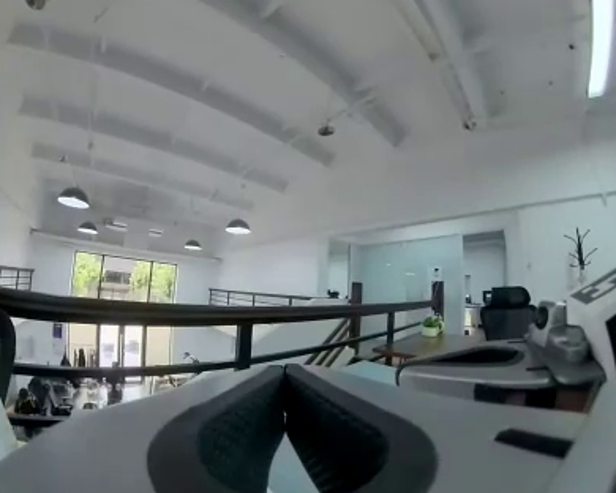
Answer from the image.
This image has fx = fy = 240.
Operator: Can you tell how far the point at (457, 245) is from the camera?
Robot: Somewhere near 4.65 m.
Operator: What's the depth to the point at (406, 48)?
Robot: About 2.19 m from the camera.
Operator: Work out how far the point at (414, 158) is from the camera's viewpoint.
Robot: Around 3.71 m.
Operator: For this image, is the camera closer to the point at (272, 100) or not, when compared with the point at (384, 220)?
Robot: yes
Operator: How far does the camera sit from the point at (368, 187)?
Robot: I'd estimate 4.25 m.
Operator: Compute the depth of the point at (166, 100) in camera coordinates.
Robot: Looks like 2.83 m.
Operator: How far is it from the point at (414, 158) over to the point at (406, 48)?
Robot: 1.82 m or so.
